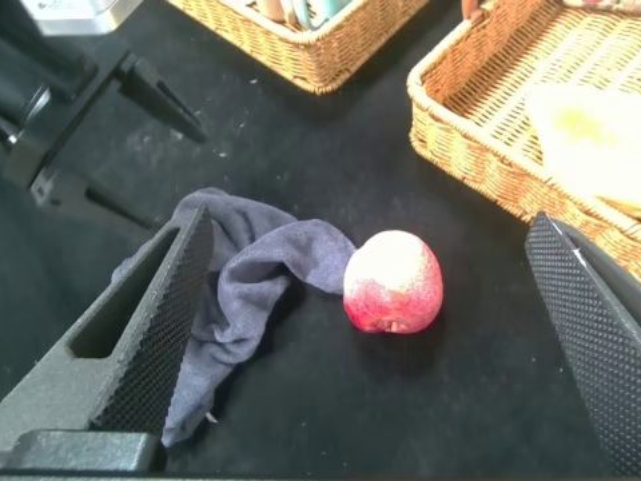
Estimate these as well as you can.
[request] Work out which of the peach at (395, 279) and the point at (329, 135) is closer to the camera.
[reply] The peach at (395, 279)
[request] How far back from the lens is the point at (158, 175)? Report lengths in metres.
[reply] 0.431m
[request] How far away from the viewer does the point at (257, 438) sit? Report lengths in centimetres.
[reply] 31.2cm
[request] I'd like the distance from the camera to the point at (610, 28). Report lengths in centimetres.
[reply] 38.4cm
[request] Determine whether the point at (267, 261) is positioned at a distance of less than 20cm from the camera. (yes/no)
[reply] No
